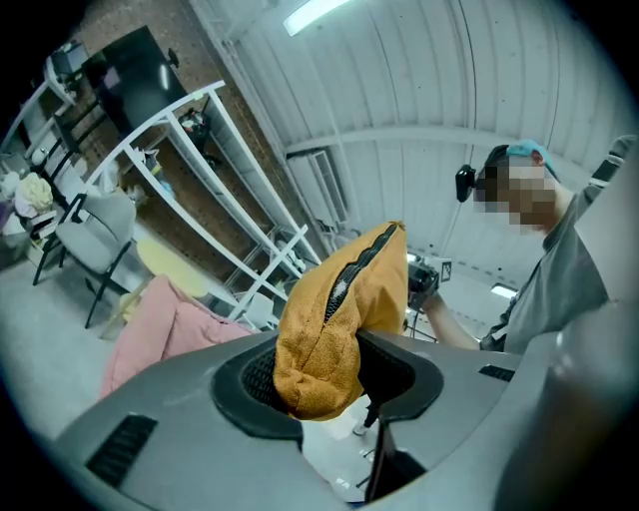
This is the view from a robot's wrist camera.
please estimate depth for the surface at (x=235, y=261)
The scene depth at the surface at (x=235, y=261) is 1.57 m.

Checking: how far is the surface at (x=309, y=168) from my camera right now?
The camera sees the surface at (x=309, y=168) at a depth of 2.06 m.

Using depth, how far is the surface at (x=349, y=159) from the surface at (x=312, y=191)?
Straight-line distance, the surface at (x=349, y=159) to the surface at (x=312, y=191): 0.84 m.

Is the surface at (x=325, y=139) nearer to the point the photo was taken from than the surface at (x=243, y=244)? Return a boolean.
true

What's the distance from my viewpoint to the surface at (x=349, y=159)?
Measured from the camera, the surface at (x=349, y=159) is 1.88 m away.

